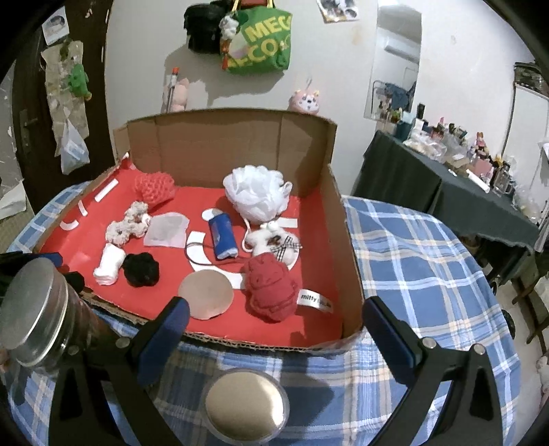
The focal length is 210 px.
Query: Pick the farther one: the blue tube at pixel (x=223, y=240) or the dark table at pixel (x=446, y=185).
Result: The dark table.
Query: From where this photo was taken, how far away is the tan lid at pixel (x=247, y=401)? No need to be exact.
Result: 71 millimeters.
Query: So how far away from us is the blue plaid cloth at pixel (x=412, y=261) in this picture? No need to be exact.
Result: 245 millimeters.
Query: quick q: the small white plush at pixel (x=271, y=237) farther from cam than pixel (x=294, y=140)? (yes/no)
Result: No.
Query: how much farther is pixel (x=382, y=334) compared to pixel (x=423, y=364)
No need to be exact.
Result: 28 millimeters.
